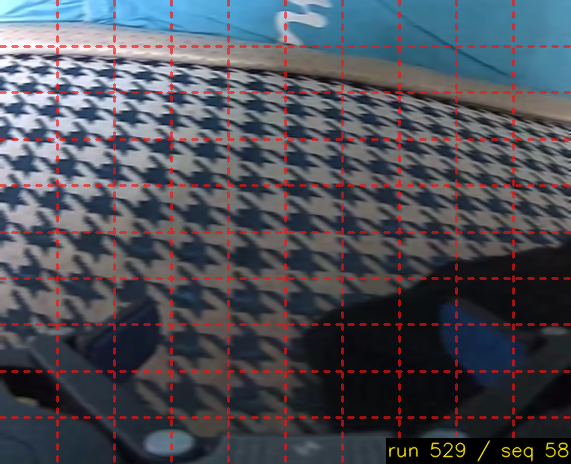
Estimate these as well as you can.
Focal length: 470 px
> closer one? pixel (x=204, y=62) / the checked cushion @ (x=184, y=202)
The closer one is the checked cushion @ (x=184, y=202).
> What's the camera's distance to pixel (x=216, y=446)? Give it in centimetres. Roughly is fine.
Its depth is about 6 centimeters.
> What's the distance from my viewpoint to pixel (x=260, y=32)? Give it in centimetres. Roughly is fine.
Roughly 31 centimeters from the viewpoint.
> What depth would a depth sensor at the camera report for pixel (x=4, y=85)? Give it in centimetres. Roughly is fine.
That's 25 centimeters.
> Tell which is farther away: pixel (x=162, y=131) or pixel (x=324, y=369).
Pixel (x=162, y=131), I'd say.
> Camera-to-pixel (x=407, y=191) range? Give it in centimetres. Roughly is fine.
It's about 25 centimeters away.
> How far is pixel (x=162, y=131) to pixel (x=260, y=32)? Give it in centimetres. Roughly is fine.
That's roughly 12 centimeters.
